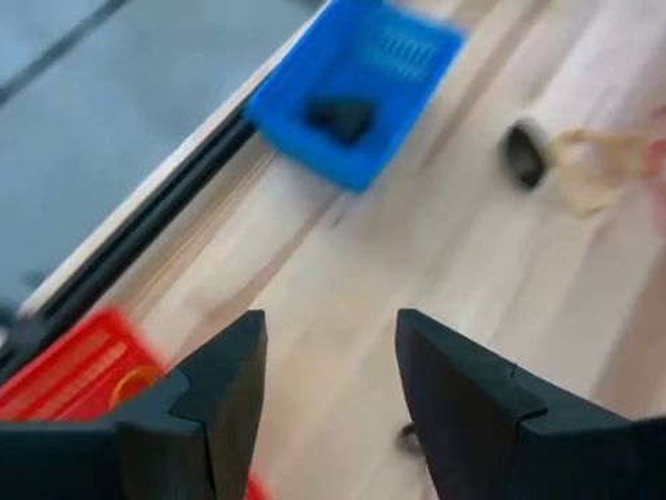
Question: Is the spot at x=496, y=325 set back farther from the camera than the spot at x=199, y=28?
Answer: nope

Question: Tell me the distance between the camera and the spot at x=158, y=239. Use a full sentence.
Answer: The photo places the spot at x=158, y=239 at a depth of 13.6 inches.

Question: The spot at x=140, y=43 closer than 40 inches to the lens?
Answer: nope

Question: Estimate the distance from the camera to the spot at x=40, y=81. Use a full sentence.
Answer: The distance from the camera to the spot at x=40, y=81 is 59.6 inches.

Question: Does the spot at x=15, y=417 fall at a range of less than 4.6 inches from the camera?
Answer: nope

